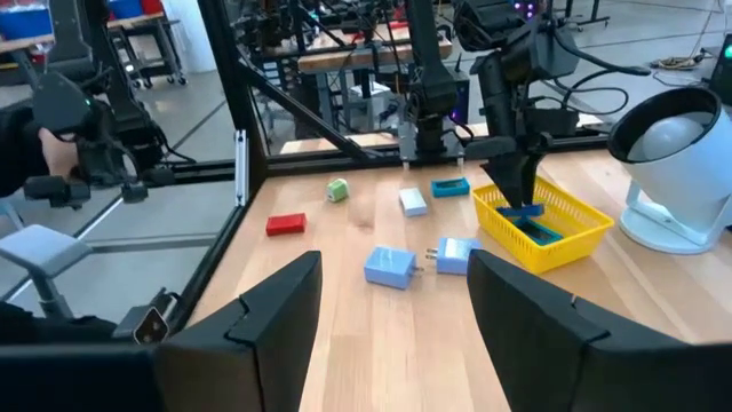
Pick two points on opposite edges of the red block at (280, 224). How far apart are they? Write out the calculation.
Real size ≈ 6.3 cm
Edges: (267, 226), (305, 222)
Size in the image = √((305 - 267)² + (226 - 222)²) = 38 px
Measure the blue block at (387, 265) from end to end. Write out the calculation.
Real size ≈ 6.0 cm
Edges: (367, 261), (413, 272)
Size in the image = √((413 - 367)² + (272 - 261)²) = 47 px
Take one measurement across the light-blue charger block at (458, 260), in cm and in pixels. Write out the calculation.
Real size ≈ 4.7 cm
Edges: (458, 238), (458, 274)
Size in the image = 274 - 238 = 36 px
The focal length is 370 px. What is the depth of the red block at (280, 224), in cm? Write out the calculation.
Depth = focal length · real size / size in the image = 370 · 6.3 / 38 = 61.3 cm
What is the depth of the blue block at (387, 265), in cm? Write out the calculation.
Depth = focal length · real size / size in the image = 370 · 6.0 / 47 = 47.2 cm
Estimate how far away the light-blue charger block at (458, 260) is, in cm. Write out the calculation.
Depth = focal length · real size / size in the image = 370 · 4.7 / 36 = 48.3 cm
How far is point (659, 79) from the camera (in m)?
3.360
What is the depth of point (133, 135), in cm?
75.3
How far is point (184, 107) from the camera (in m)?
4.412
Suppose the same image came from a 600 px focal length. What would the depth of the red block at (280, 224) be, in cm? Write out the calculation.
Depth = focal length · real size / size in the image = 600 · 6.3 / 38 = 99.5 cm
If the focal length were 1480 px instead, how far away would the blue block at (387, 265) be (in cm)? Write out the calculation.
Depth = focal length · real size / size in the image = 1480 · 6.0 / 47 = 188.9 cm
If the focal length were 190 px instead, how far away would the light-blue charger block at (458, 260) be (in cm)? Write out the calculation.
Depth = focal length · real size / size in the image = 190 · 4.7 / 36 = 24.8 cm
